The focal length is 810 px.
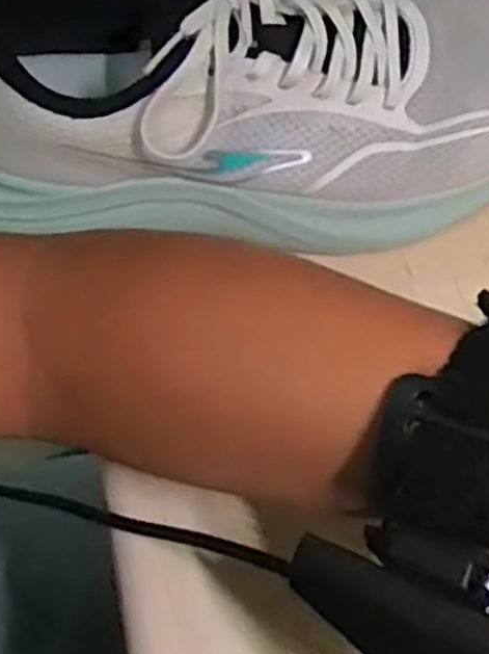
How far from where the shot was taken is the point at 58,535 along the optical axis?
1.765ft

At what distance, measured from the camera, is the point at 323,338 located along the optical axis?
22.9cm

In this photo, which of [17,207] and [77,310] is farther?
[17,207]

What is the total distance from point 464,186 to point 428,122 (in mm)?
31

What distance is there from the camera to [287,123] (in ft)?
1.039

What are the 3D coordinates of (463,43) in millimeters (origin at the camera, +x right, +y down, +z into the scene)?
(94, -121, 336)

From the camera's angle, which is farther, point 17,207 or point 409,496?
point 17,207

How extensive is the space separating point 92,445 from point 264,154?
0.422 ft

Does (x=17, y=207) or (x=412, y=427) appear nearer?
(x=412, y=427)

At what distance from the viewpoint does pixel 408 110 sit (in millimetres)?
331

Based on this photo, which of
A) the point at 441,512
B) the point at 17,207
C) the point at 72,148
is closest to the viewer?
the point at 441,512

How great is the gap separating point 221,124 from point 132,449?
124 mm

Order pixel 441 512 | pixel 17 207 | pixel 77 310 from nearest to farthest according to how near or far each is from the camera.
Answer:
pixel 441 512, pixel 77 310, pixel 17 207

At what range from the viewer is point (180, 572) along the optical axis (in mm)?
317

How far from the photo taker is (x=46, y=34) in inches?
12.94

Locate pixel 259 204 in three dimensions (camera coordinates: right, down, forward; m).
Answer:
(0.006, -0.051, 0.332)

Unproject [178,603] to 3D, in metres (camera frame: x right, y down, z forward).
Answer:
(-0.025, 0.100, 0.316)

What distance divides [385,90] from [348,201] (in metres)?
0.048

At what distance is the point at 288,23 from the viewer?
0.311 m

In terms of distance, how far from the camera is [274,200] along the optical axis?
1.084 feet

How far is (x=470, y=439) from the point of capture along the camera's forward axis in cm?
20.5

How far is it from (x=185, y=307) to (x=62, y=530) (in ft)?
1.110

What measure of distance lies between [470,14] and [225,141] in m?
0.127
